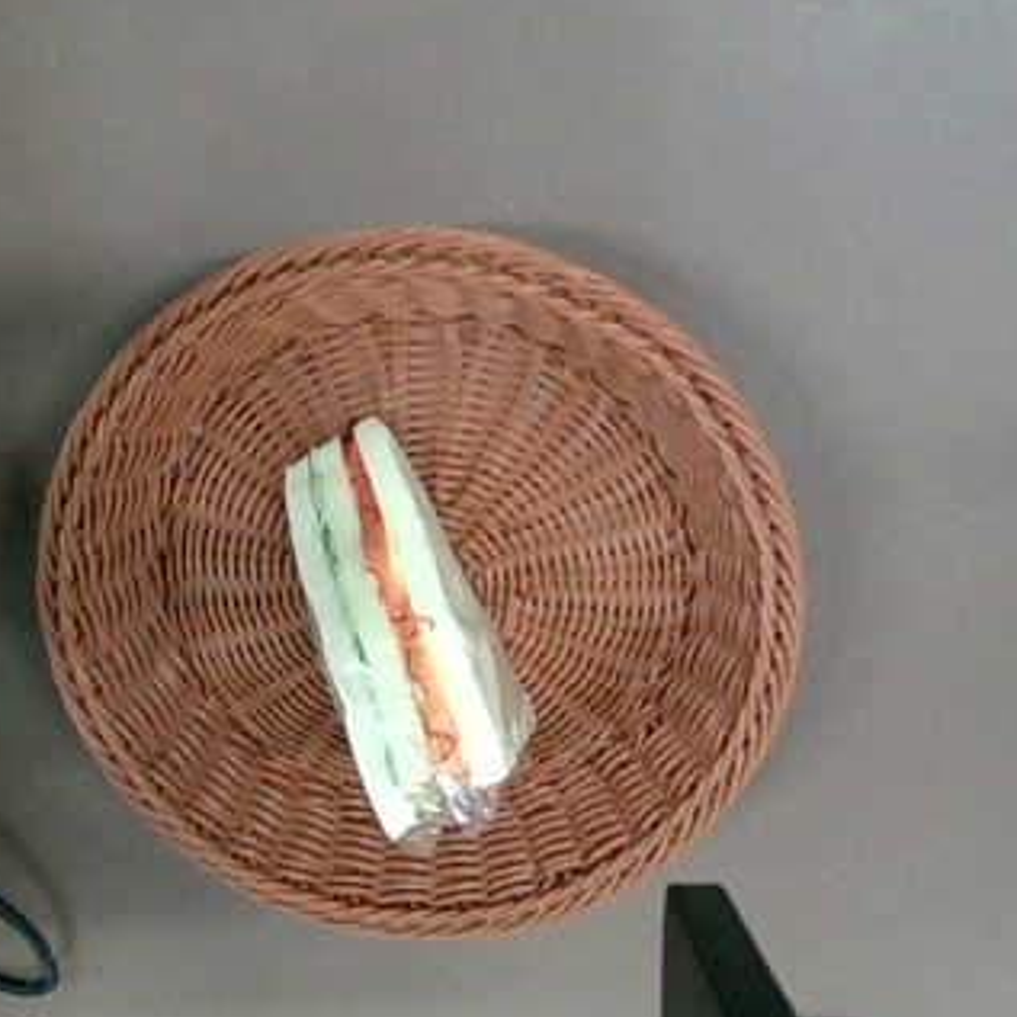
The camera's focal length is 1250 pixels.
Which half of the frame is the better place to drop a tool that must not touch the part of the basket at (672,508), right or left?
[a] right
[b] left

b

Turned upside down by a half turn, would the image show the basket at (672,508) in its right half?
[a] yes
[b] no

b

